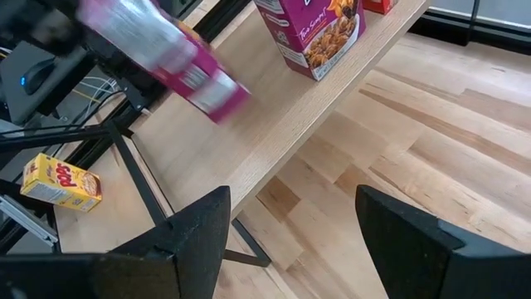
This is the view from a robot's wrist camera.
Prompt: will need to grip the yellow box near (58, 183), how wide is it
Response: about 81mm

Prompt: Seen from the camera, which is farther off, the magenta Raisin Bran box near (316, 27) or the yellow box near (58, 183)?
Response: the yellow box

